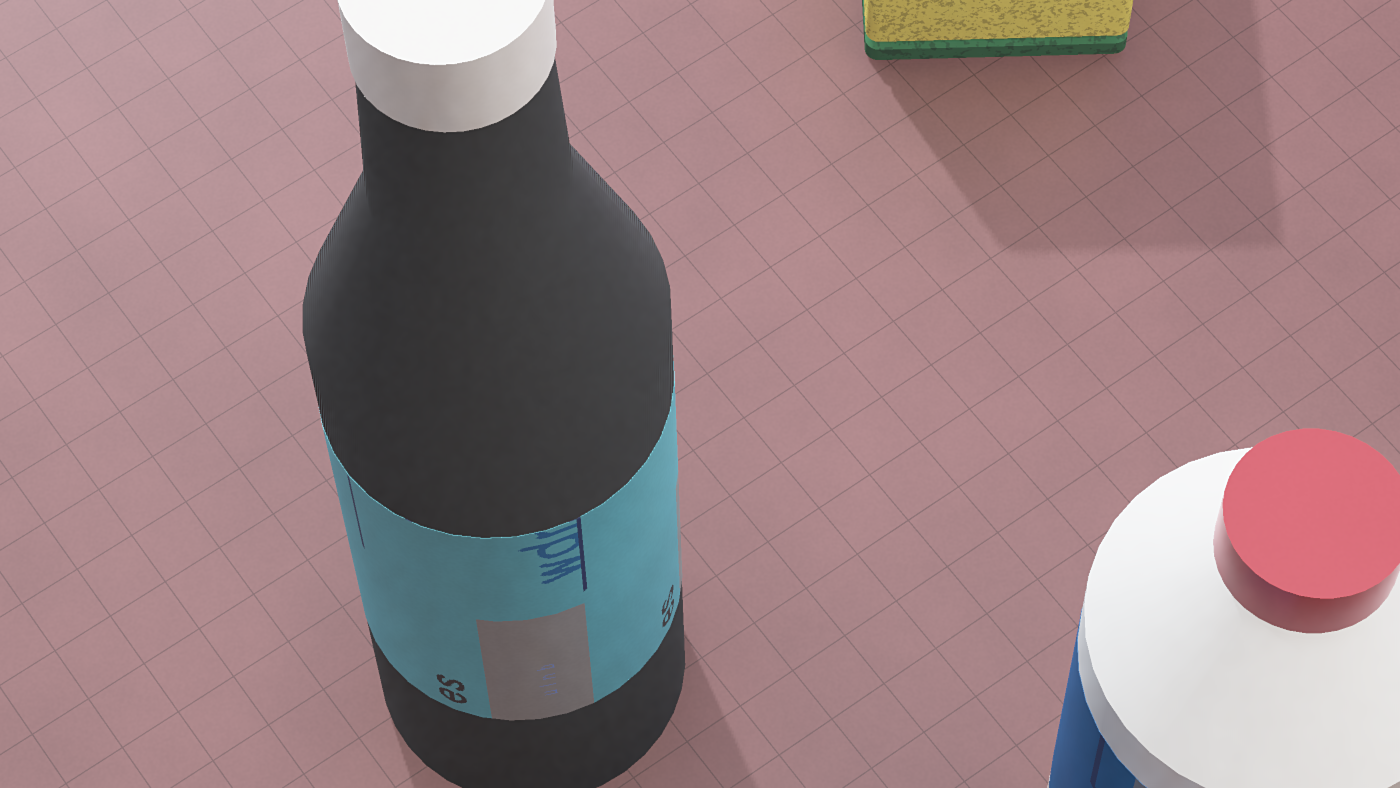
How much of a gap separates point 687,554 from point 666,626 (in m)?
0.056

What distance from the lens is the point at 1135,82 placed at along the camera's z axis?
2.475ft

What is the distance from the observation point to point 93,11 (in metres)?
0.767

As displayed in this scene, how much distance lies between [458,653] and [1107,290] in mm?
181

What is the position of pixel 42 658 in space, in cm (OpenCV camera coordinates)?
(-13.0, 5.2, 69.3)

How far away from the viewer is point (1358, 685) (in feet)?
1.858

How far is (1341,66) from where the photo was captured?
756mm

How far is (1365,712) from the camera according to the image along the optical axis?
56.9cm

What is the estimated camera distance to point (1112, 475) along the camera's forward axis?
2.326ft

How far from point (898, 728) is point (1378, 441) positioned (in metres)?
0.117

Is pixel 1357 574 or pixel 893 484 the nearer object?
pixel 1357 574

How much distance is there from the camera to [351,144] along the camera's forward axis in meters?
0.749

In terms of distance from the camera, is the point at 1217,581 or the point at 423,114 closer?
the point at 423,114

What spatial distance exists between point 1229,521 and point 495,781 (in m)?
0.177

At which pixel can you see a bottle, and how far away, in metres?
(498, 407), 0.546 metres

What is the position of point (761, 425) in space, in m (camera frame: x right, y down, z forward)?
(0.013, 0.006, 0.716)

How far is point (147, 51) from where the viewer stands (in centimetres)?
76.1

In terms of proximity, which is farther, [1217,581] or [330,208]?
[330,208]
